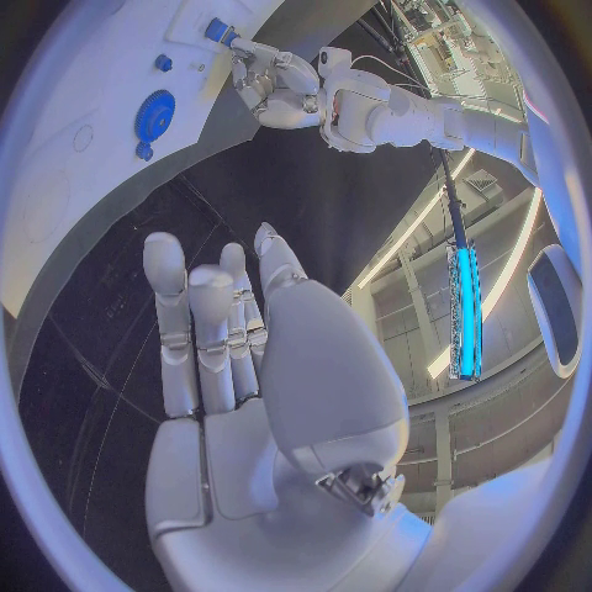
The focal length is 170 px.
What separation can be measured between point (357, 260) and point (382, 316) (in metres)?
2.057

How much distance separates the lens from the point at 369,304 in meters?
2.868

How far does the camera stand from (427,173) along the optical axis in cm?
97.2

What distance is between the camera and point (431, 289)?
2.273 m

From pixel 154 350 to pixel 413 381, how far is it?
9.817ft

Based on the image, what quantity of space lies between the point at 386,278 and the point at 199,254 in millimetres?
3279

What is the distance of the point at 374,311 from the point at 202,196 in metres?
3.099

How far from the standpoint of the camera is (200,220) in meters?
0.767

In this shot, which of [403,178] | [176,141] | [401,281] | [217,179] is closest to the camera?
[176,141]

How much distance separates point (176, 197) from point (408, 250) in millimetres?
3732

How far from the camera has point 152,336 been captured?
0.562 meters

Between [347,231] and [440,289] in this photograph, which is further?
[440,289]

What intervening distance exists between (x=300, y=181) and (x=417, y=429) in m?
2.879

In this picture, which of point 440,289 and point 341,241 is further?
point 440,289

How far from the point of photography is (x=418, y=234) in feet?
9.030

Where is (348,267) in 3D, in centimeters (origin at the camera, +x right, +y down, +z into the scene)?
(48.3, -19.1, 133.7)

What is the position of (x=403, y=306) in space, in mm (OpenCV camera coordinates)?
(2056, 161, 2611)

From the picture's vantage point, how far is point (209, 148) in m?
0.342

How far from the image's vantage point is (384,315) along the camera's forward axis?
291.7cm

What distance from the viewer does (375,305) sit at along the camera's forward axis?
309.9 centimetres

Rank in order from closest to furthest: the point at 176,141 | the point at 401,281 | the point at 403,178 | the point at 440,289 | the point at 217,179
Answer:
the point at 176,141 < the point at 217,179 < the point at 403,178 < the point at 440,289 < the point at 401,281

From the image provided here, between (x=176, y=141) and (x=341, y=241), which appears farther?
(x=341, y=241)

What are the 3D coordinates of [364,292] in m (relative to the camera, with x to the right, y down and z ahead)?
(1.346, -0.037, 2.862)
